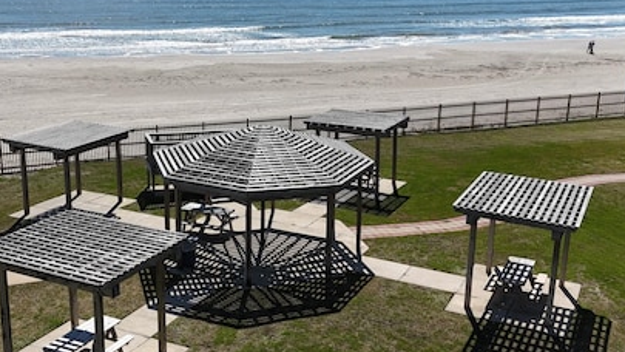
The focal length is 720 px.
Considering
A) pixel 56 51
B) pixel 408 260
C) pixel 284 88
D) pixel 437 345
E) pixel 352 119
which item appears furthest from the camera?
pixel 56 51

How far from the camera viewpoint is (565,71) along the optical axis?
2358 inches

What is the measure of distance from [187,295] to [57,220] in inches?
138

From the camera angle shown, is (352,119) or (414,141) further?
(414,141)

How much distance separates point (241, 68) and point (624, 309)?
44697mm

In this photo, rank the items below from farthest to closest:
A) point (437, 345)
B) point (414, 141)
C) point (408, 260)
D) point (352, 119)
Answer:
point (414, 141) > point (352, 119) > point (408, 260) > point (437, 345)

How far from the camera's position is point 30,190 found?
23179 mm

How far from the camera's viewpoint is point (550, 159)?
27284 millimetres

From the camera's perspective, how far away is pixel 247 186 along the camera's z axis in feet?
49.1

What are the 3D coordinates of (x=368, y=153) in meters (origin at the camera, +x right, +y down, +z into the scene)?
(2.14, -0.87, 27.91)

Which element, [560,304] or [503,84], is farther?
[503,84]

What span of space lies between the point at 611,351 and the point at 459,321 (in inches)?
112

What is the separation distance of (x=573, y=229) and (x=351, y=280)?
16.5 ft

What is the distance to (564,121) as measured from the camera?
3480 cm

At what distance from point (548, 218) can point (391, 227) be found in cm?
617

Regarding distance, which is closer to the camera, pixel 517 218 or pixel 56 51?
pixel 517 218

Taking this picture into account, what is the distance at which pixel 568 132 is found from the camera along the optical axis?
3220cm

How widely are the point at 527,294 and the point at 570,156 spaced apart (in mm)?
13701

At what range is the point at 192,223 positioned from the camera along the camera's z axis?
2001 cm

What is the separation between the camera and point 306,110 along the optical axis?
41.4 meters

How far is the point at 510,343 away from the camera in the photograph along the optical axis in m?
14.2

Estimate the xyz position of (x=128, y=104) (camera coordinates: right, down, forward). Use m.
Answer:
(-10.94, -4.27, 42.23)

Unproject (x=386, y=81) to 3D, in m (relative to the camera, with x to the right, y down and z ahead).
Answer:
(5.47, -7.04, 53.18)
